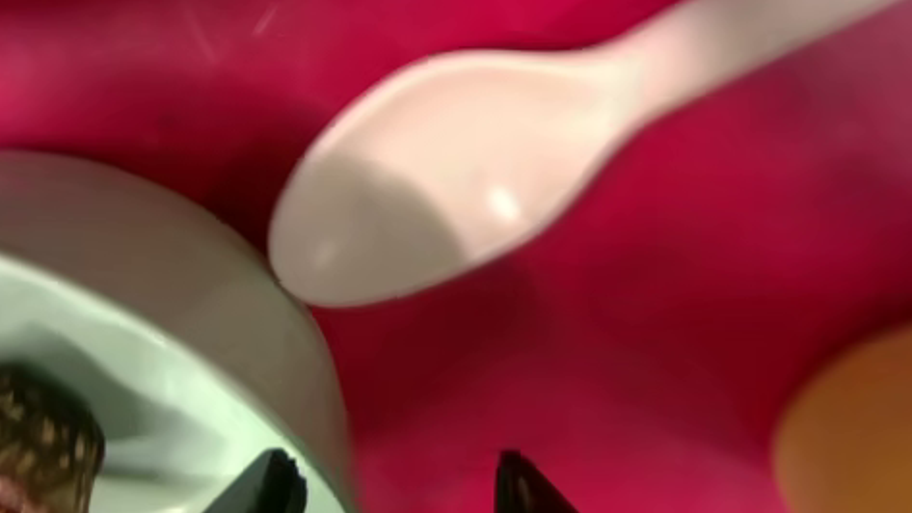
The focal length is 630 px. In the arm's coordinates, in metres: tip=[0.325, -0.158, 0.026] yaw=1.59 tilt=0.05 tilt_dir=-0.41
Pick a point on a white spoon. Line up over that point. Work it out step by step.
White spoon: at (552, 134)
Going straight down, the gripper lands at: (397, 353)
Error right in the picture: about 0.022 m
Error up in the picture: about 0.049 m
Picture right, in the arm's axes = (cos(yaw), sin(yaw)) = (cos(1.59), sin(1.59)) = (-0.019, 1.000)
Picture up, in the arm's axes = (-sin(yaw), cos(yaw)) = (-1.000, -0.019)
Move = error right * picture right + error up * picture up = 0.022 * (-0.019, 1.000) + 0.049 * (-1.000, -0.019) = (-0.049, 0.021) m
Goal = tip + move = (0.325, -0.158) + (-0.049, 0.021) = (0.276, -0.137) m
Distance to move = sqrt((-0.049)^2 + 0.021^2) = 0.053 m
Lined up before moving (within 0.02 m)? 0.053 >= 0.02, so no
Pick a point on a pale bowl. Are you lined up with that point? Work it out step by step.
Pale bowl: at (149, 278)
Going straight down, the gripper lands at: (397, 353)
Error right in the picture: about -0.029 m
Error up in the picture: about 0.036 m
Picture right, in the arm's axes = (cos(yaw), sin(yaw)) = (cos(1.59), sin(1.59)) = (-0.019, 1.000)
Picture up, in the arm's axes = (-sin(yaw), cos(yaw)) = (-1.000, -0.019)
Move = error right * picture right + error up * picture up = -0.029 * (-0.019, 1.000) + 0.036 * (-1.000, -0.019) = (-0.035, -0.030) m
Goal = tip + move = (0.325, -0.158) + (-0.035, -0.030) = (0.290, -0.188) m
Distance to move = sqrt((-0.035)^2 + (-0.030)^2) = 0.046 m
Lined up (within 0.02 m)? 0.046 >= 0.02, so no
